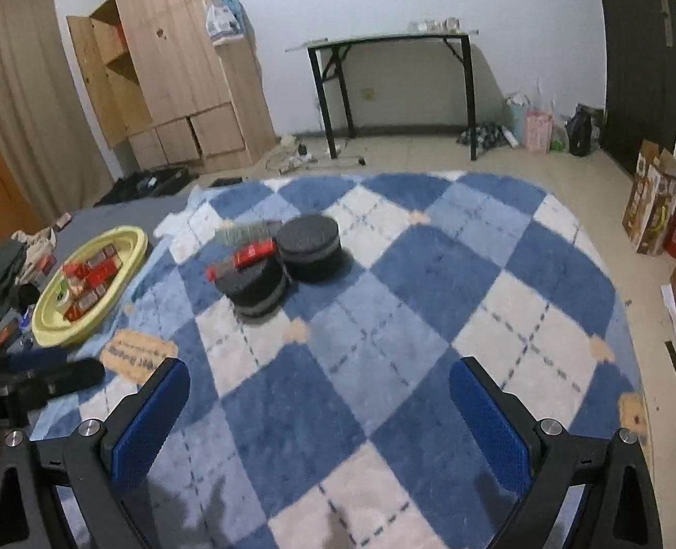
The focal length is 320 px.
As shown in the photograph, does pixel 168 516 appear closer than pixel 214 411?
Yes

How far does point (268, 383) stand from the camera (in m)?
0.28

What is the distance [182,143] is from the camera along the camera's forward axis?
197.2 centimetres

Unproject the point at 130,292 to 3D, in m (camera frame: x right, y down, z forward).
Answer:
(-0.313, 0.029, 0.407)

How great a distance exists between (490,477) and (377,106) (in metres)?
2.19

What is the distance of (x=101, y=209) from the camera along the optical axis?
28.12 inches

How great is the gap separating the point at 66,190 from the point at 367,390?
258.1cm

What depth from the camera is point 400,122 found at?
1.98 metres

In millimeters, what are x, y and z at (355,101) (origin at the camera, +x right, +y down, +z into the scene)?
(131, -1184, 1950)

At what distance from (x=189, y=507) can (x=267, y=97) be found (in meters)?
2.44

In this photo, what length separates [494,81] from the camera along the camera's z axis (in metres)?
1.58

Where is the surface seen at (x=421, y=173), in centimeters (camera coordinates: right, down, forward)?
(13.2, -15.6, 46.7)

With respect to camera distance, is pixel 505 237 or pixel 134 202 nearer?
pixel 505 237

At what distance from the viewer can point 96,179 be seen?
192.2 cm

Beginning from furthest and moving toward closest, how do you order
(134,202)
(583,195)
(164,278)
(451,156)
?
(451,156) > (583,195) > (134,202) > (164,278)

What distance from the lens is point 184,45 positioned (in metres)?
1.44

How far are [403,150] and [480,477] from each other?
6.112 ft

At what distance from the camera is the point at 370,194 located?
453mm

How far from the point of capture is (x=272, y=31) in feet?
5.52

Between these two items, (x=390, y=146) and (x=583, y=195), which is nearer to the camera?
(x=583, y=195)

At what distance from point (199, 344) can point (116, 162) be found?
268.3cm

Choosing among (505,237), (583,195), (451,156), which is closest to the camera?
(505,237)

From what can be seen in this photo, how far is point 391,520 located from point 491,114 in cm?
223.2
